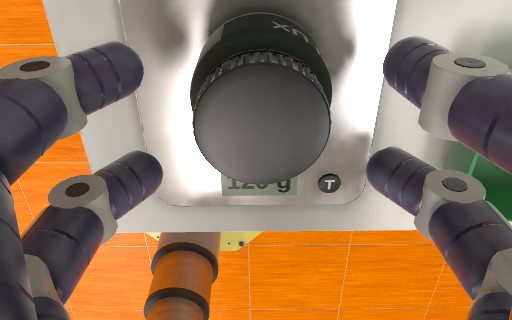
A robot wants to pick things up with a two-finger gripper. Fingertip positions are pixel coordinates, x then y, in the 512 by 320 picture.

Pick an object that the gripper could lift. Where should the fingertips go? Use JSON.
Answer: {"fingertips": [[182, 99], [343, 92]]}

